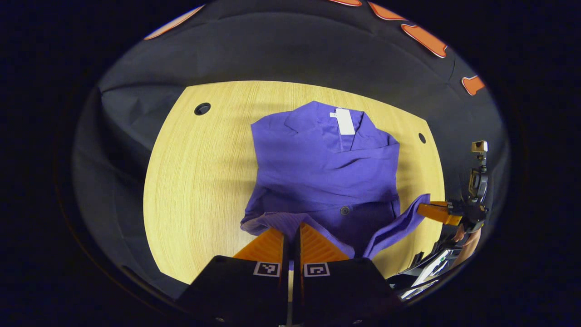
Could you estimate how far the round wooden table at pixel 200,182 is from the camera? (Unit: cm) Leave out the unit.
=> 32.0
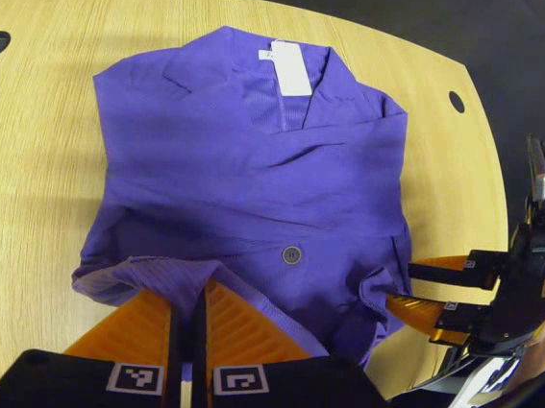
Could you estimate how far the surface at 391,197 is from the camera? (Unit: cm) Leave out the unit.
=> 42.8
